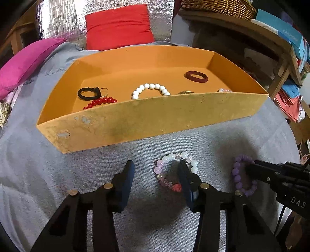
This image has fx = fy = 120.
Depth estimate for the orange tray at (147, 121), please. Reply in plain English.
The depth of the orange tray at (147, 121) is 122 mm.
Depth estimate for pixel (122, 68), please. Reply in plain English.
The depth of pixel (122, 68) is 243 mm.
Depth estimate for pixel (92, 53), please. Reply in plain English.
The depth of pixel (92, 53) is 381 mm.
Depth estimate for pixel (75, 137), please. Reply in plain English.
The depth of pixel (75, 137) is 109 mm.
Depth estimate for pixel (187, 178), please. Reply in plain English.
The depth of pixel (187, 178) is 89 mm.
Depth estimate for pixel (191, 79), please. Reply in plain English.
The depth of pixel (191, 79) is 230 mm.
